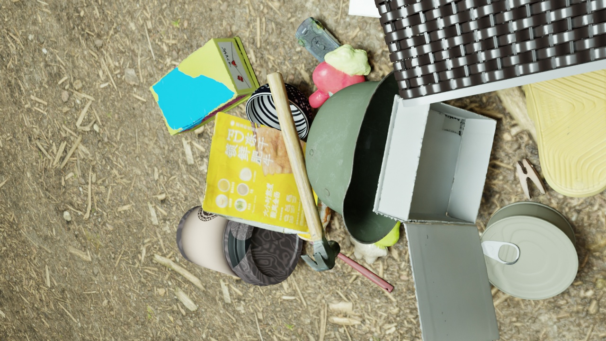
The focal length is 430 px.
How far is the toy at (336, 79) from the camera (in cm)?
72.7
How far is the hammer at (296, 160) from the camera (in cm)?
70.6
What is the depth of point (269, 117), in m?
0.76
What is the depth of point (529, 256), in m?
0.60
